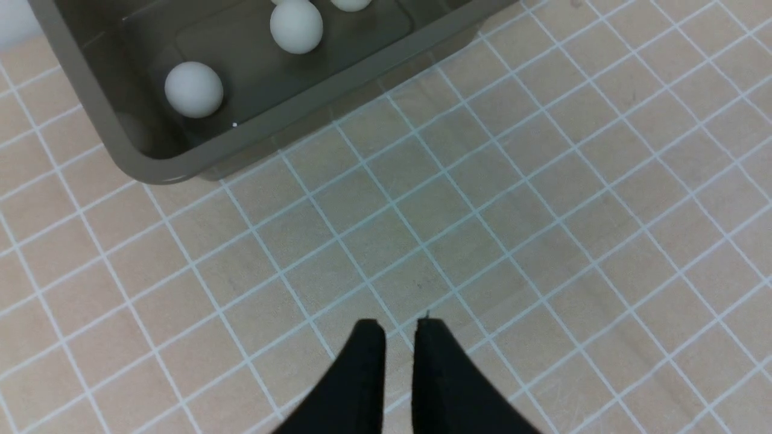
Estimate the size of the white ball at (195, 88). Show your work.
Physical size ≈ 3.9 cm
Endpoints: (171, 105), (216, 74)
Apparent size = √((216 - 171)² + (105 - 74)²) = 55 px
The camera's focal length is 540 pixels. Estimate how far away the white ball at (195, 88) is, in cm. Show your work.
Depth = focal length × physical size / apparent size = 540 × 3.9 / 55 = 38.3 cm
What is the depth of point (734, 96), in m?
0.445
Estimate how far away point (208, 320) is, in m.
0.372
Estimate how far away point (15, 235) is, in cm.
38.7
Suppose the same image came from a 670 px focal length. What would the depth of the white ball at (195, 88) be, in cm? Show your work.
Depth = focal length × physical size / apparent size = 670 × 3.9 / 55 = 47.5 cm
